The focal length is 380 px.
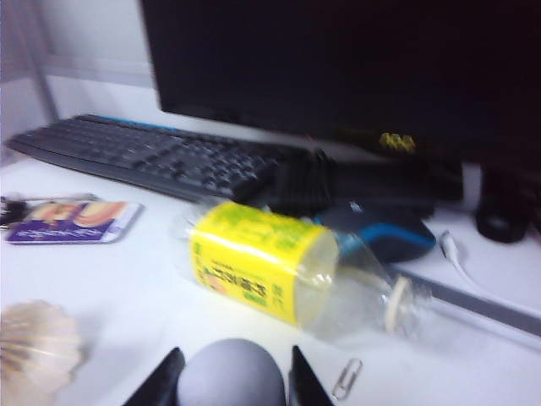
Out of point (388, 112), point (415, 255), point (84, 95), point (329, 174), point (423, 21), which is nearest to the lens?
point (423, 21)

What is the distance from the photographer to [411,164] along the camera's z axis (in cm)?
35.9

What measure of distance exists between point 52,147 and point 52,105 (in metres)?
0.299

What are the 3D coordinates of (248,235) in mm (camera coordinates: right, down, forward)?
(-18, 22, 246)

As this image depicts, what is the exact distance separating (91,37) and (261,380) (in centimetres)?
67.9

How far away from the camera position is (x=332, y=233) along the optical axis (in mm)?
247

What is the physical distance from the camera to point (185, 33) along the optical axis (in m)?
0.354

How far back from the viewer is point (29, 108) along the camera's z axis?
73.8cm

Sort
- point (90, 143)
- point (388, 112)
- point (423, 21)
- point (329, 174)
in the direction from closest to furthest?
point (423, 21), point (388, 112), point (329, 174), point (90, 143)

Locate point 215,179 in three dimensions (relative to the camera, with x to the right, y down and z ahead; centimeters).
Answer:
(-6.0, -2.2, 38.6)

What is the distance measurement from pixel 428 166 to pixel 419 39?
144 mm

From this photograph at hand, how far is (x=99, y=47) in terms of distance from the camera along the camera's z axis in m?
0.617

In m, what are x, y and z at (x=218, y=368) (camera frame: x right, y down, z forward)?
(-0.013, 0.037, 0.087)

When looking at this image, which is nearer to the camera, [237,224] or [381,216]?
[237,224]

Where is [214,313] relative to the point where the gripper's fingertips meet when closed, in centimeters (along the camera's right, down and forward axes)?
(-3.4, 4.0, 17.2)

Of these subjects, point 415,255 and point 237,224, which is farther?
point 415,255

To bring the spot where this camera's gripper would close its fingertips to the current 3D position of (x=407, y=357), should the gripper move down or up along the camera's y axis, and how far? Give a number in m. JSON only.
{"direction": "down", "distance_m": 0.053}

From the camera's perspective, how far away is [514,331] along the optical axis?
0.744 feet

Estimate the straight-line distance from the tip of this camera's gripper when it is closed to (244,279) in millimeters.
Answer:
148

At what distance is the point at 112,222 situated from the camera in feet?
1.235

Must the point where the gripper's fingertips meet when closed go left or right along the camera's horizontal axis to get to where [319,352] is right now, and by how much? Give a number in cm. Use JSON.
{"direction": "right", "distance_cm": 3.5}

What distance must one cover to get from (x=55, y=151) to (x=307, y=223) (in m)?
0.407

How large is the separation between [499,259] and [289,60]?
8.68 inches

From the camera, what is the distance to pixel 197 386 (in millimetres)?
84

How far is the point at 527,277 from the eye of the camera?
0.892ft

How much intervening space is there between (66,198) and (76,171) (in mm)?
87

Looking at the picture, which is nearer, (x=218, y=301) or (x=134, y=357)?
(x=134, y=357)
